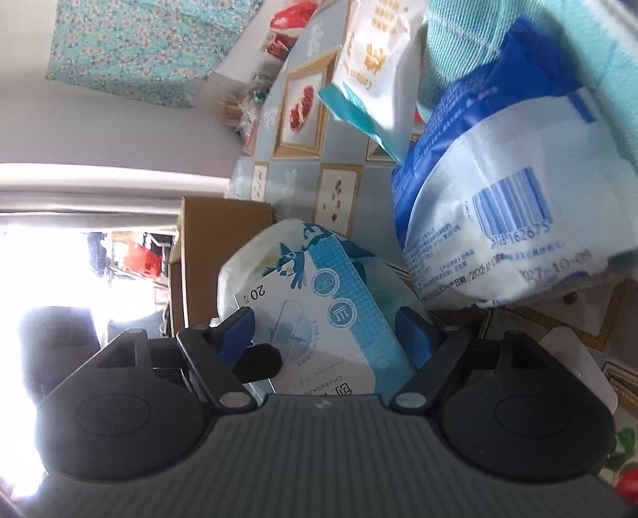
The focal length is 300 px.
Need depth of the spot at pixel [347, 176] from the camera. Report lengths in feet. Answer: About 0.8 feet
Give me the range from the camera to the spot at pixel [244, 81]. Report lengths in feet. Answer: About 5.6 feet
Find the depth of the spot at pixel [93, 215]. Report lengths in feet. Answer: About 4.8 feet
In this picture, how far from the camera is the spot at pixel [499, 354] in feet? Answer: About 0.2 feet
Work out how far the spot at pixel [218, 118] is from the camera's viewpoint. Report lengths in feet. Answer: About 6.1 feet
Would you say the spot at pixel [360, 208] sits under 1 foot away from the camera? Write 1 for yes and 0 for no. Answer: 1
